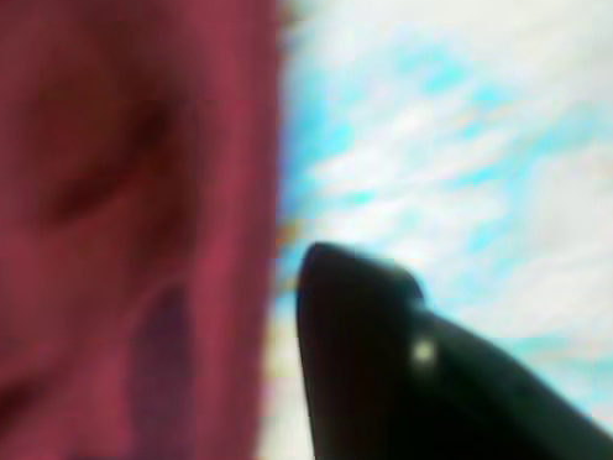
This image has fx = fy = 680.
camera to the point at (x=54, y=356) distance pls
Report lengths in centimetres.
Depth: 15.4 cm.
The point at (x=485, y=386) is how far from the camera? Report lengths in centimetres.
Estimated at 7.8 cm.
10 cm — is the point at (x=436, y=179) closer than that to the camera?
no
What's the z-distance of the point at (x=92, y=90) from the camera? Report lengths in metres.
0.159 m.
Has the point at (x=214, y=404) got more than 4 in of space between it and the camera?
yes
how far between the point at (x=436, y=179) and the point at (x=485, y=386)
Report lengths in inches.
approx 6.2 in
